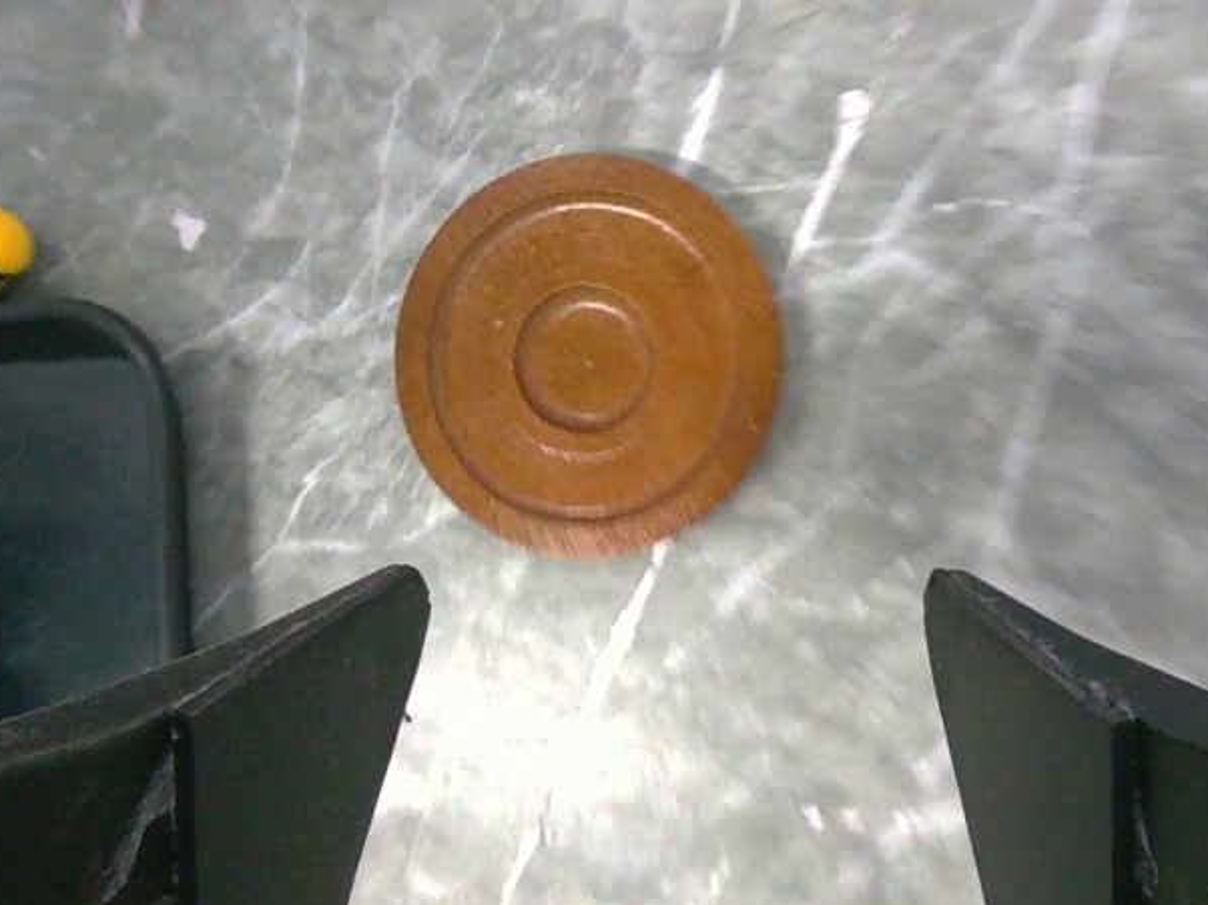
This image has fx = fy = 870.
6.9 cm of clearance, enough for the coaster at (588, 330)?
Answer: No
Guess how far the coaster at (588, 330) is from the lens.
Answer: I'd estimate 24.0 cm.
